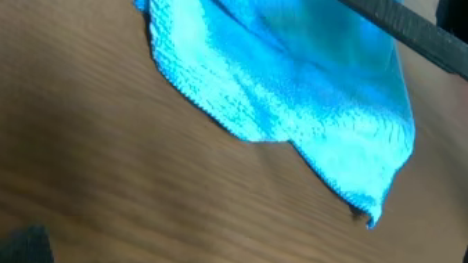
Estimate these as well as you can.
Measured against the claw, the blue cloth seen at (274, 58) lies right.
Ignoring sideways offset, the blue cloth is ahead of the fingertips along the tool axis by 23.3 centimetres.
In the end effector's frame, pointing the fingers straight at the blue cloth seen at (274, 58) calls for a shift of 1.6 centimetres to the right and 5.2 centimetres down.
